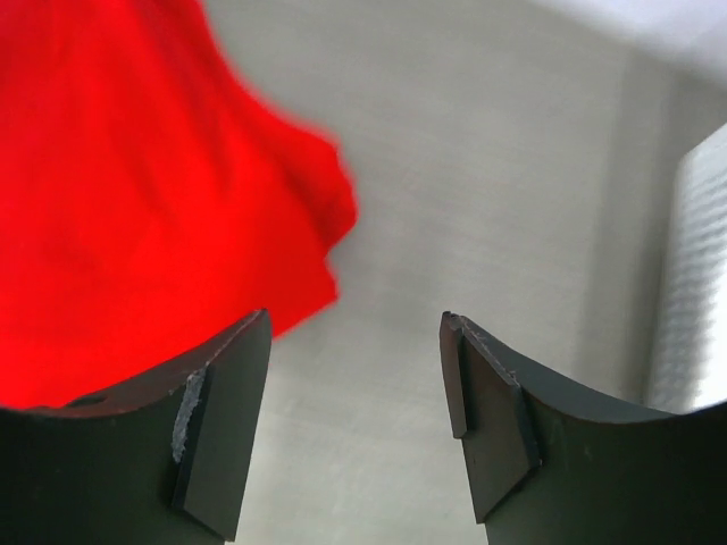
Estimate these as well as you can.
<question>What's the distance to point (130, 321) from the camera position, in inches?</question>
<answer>9.5 inches</answer>
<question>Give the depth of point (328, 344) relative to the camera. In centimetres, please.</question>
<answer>28.0 centimetres</answer>
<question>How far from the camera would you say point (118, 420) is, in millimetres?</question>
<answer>60 millimetres</answer>
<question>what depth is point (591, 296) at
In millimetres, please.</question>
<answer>321 millimetres</answer>
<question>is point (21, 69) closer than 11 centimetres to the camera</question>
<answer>no</answer>
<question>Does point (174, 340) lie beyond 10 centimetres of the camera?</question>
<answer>yes</answer>
